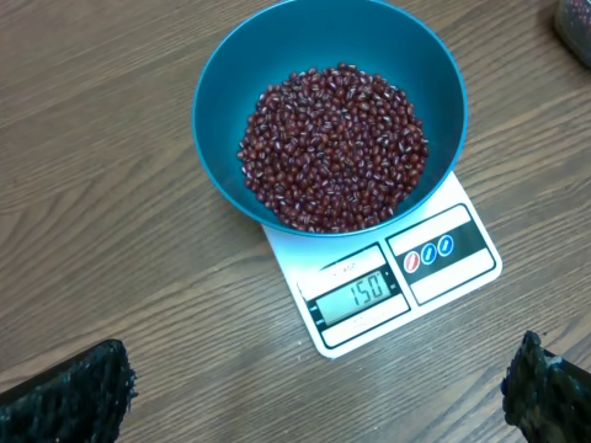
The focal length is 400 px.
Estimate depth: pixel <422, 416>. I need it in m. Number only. 0.277
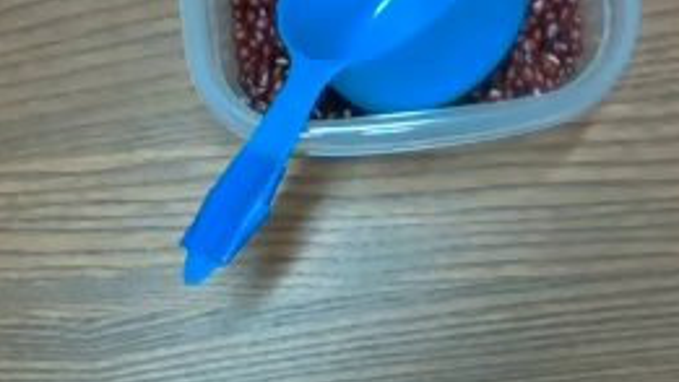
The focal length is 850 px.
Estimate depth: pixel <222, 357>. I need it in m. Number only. 0.357
